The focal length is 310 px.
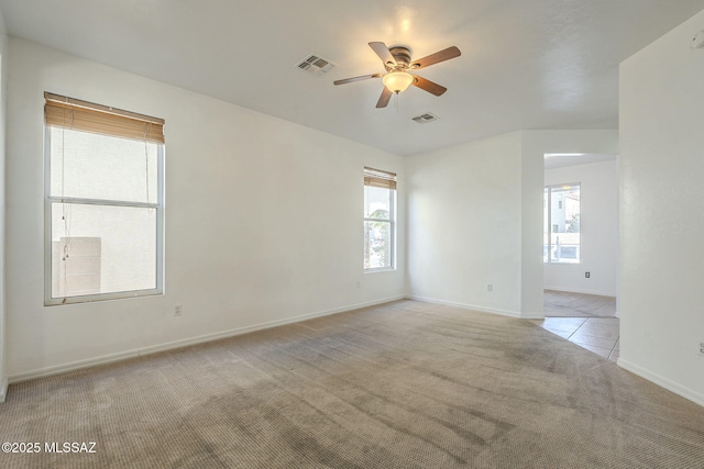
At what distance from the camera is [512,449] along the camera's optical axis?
5.98 ft

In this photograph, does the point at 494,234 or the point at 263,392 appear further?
the point at 494,234

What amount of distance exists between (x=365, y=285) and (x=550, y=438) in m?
3.95

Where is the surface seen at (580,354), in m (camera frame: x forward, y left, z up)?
(3.40, -2.47, -1.30)

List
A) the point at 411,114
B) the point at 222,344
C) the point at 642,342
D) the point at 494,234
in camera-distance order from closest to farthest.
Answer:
the point at 642,342 < the point at 222,344 < the point at 411,114 < the point at 494,234

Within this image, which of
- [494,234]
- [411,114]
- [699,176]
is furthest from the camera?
[494,234]

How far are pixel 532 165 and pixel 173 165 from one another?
5.04m

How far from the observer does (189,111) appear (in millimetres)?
3637

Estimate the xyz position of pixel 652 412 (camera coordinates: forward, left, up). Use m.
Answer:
(2.24, -2.15, -1.27)

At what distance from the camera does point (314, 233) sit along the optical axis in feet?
16.2

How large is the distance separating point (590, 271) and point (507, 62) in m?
6.20

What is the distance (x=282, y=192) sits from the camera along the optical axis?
4508 millimetres

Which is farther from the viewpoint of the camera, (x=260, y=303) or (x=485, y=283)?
(x=485, y=283)

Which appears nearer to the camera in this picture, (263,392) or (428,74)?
(263,392)

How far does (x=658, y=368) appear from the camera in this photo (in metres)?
2.70

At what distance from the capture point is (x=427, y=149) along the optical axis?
6.08 meters

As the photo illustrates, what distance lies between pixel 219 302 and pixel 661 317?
4431 mm

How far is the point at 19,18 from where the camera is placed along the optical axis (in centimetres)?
244

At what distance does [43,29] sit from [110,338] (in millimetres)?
2764

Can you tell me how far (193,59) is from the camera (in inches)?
119

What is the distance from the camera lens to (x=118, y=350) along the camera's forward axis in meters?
3.12

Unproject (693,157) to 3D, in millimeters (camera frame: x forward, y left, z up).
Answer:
(2457, -2669, 602)

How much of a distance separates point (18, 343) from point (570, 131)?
23.2 ft
